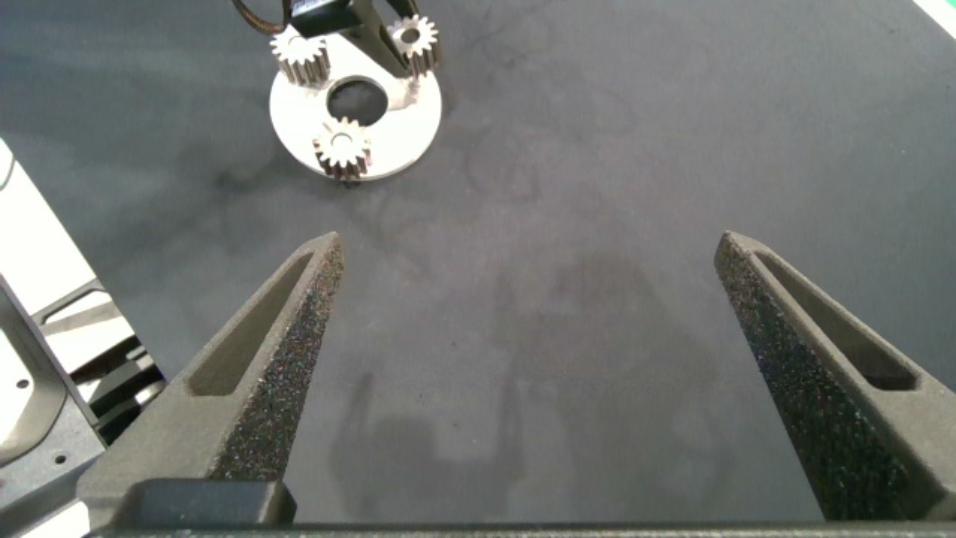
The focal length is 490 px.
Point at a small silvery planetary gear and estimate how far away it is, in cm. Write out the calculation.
Location: (300, 53)
Endpoints: (279, 66), (325, 45)
Size in the image = √((325 − 279)² + (66 − 45)²) = 51 px
Actual size ≈ 4.0 cm
Depth = focal length × actual size / size in the image = 490 × 4.0 / 51 = 38.4 cm
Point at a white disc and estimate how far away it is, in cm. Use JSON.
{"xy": [404, 132], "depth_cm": 39.6}
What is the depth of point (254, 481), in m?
0.064
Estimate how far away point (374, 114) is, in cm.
40.4
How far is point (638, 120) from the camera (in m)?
0.437
